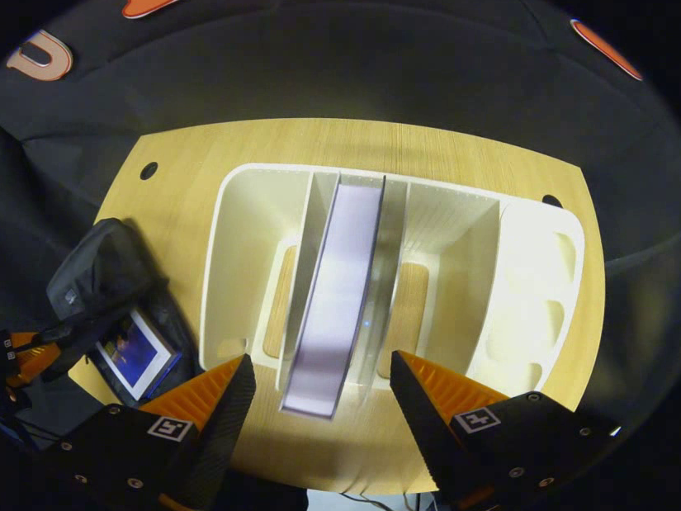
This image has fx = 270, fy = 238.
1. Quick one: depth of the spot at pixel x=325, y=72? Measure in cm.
Approximately 31.0 centimeters.
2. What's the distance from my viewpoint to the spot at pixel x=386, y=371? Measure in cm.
It's 31.8 centimeters away.
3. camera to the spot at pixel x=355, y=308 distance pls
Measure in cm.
Depth: 13.6 centimeters.
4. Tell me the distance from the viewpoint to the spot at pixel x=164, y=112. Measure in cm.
42.0 centimeters, roughly.
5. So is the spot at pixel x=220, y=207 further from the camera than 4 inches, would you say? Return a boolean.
true
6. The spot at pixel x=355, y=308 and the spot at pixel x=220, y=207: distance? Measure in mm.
About 169 millimeters apart.
